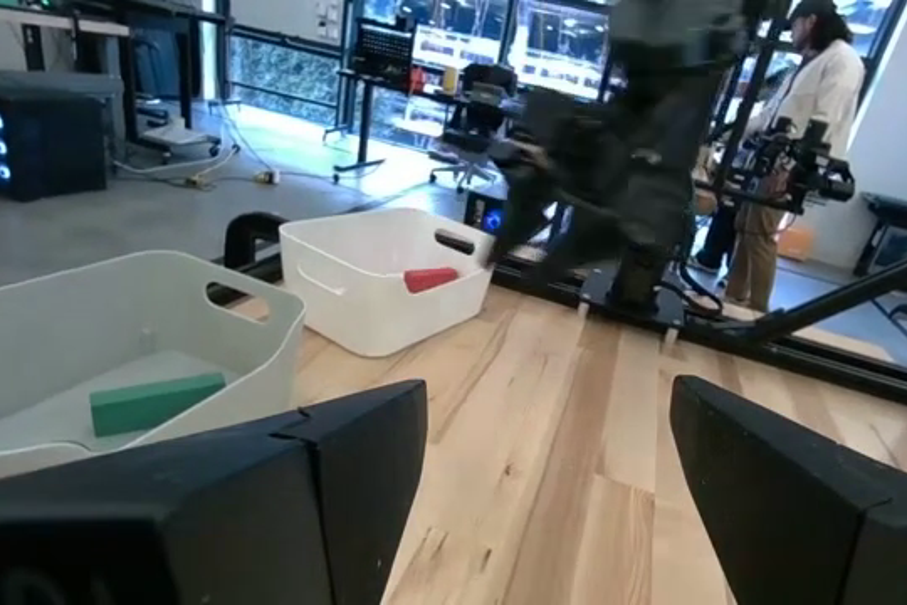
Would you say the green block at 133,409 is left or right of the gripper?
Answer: Left.
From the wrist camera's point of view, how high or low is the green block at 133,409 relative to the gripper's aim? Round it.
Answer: Down by 0.11 m.
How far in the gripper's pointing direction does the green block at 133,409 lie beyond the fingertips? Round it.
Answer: About 0.19 m.
